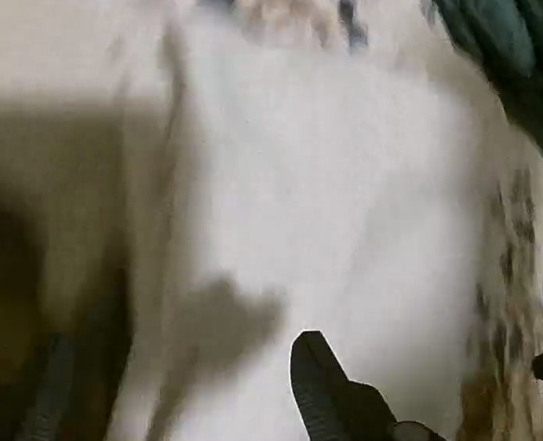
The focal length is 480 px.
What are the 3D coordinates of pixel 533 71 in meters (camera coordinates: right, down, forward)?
(0.316, -0.166, 0.489)

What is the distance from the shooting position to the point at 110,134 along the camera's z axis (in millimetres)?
205

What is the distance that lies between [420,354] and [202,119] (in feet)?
0.726

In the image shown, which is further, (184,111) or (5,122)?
(184,111)

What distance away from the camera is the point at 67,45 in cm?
19.5

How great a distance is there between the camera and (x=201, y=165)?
0.231 m

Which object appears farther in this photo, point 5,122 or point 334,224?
point 334,224

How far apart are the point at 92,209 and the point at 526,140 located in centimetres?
50.9

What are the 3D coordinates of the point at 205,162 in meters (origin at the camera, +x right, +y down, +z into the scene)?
(-0.032, -0.028, 0.232)

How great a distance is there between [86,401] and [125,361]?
25 mm

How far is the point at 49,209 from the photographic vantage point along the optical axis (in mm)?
185

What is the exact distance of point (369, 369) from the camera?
288 mm

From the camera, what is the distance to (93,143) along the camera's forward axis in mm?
199

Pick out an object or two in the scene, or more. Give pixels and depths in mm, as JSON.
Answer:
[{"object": "white garment", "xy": [340, 191], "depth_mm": 290}]

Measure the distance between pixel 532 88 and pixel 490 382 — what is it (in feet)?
1.056

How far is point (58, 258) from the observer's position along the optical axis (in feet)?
0.604

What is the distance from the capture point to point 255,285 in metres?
0.241

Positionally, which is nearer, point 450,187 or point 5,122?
point 5,122
